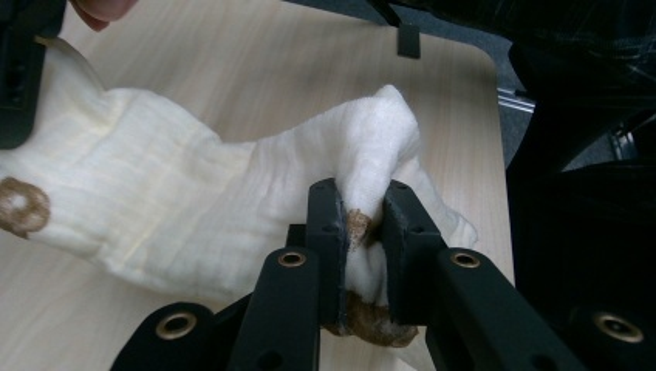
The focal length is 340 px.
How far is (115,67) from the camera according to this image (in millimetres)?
256

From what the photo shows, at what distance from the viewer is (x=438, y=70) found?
302mm

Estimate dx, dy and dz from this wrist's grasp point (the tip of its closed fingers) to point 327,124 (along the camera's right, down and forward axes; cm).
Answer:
(-1.0, -2.8, 0.2)

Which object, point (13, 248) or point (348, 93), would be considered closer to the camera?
point (13, 248)

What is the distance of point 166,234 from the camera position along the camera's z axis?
0.401ft

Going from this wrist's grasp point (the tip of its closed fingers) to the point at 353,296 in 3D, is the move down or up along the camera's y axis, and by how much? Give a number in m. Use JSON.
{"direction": "down", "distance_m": 0.022}

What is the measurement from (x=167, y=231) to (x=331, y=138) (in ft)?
0.23

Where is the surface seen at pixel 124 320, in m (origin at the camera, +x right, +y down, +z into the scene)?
(-0.106, 0.070, 0.174)

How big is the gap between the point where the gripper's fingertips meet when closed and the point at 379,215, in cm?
1.8

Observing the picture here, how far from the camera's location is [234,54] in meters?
0.28

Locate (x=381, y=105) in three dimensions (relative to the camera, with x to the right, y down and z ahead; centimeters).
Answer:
(1.8, -2.7, 11.2)

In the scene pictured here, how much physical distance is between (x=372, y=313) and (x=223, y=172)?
3.20 inches

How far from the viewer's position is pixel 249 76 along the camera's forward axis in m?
0.27

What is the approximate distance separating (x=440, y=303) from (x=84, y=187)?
0.412 feet

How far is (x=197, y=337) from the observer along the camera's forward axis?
0.172 ft

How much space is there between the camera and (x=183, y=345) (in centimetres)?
5.1

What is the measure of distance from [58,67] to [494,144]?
273mm

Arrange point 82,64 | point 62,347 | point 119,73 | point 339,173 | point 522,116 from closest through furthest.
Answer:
point 339,173
point 82,64
point 62,347
point 119,73
point 522,116

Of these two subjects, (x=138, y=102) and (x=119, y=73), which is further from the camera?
(x=119, y=73)

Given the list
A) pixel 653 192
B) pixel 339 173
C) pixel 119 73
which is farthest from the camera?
pixel 653 192

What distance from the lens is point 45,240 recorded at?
0.12 metres

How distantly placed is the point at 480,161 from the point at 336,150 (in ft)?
0.60

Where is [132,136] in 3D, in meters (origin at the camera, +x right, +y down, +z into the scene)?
(-0.070, -0.018, 0.120)

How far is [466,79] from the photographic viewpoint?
301mm

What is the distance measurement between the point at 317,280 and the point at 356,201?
0.03m

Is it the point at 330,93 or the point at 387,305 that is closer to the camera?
the point at 387,305

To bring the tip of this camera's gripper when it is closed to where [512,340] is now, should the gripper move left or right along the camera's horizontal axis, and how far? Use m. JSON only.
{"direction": "right", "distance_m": 0.018}
